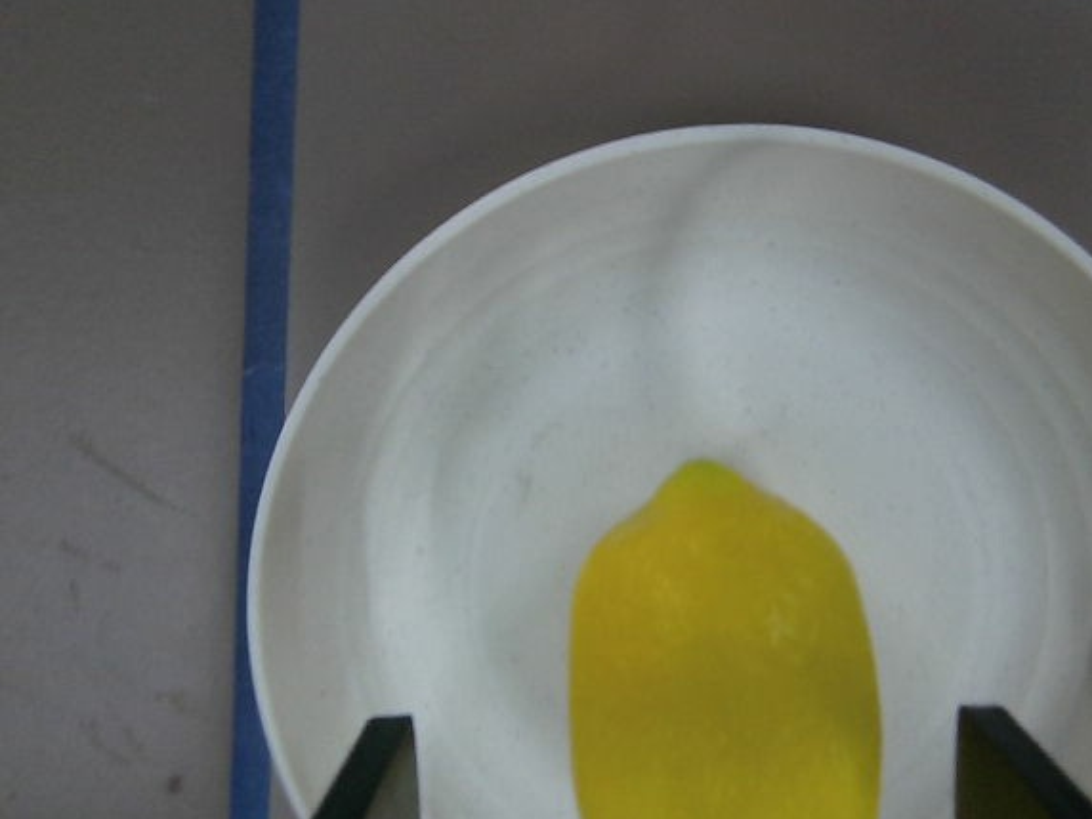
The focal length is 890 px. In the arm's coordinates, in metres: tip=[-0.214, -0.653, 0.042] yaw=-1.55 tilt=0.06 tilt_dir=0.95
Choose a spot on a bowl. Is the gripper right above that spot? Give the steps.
Bowl: pixel (816, 310)
Going straight down, the gripper lands at: (680, 730)
Offset right in the picture: about 0.032 m
Offset up in the picture: about 0.076 m
Picture right, in the arm's axes = (cos(yaw), sin(yaw)) = (cos(-1.55), sin(-1.55)) = (0.021, -1.000)
Picture up, in the arm's axes = (-sin(yaw), cos(yaw)) = (1.000, 0.021)
Move = offset right * picture right + offset up * picture up = 0.032 * (0.021, -1.000) + 0.076 * (1.000, 0.021) = (0.077, -0.030) m
Target = tip + move = (-0.214, -0.653) + (0.077, -0.030) = (-0.137, -0.683) m
Length of the move = sqrt(0.077^2 + (-0.030)^2) = 0.083 m
Lined up (within 0.02 m)? 0.083 >= 0.02, so no
